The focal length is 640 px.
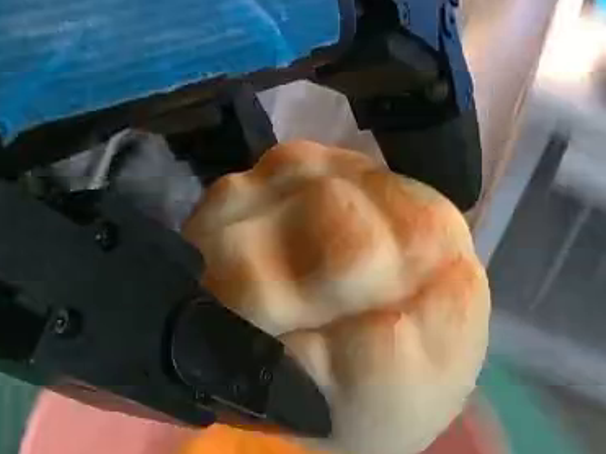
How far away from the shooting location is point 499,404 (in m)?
0.450

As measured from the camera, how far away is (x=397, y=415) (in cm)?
12.9

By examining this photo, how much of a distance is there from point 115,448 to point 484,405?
0.267m

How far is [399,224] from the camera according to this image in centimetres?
13.4

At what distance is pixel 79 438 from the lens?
0.851ft

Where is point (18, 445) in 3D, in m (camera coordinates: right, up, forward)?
(-0.146, -0.113, 0.341)

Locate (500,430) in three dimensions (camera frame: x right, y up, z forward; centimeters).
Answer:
(13.6, -14.0, 42.8)

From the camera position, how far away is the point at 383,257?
12.9 cm

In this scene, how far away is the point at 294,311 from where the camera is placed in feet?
0.423

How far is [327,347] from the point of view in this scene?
12.8 centimetres

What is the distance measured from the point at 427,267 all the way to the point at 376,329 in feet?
0.059

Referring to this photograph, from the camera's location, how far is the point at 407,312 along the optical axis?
0.130 meters

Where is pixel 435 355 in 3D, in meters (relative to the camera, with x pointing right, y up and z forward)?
(0.028, -0.027, 0.131)

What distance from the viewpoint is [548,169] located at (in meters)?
0.990
